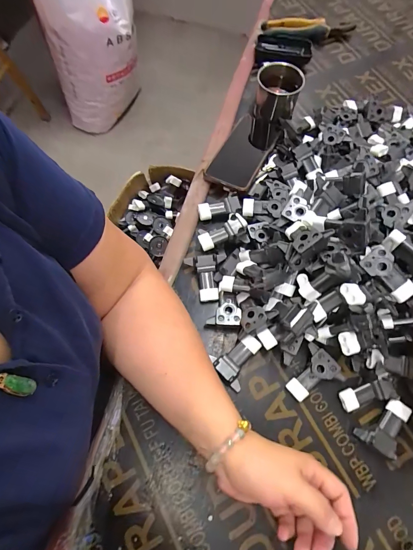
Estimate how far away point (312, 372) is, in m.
0.387
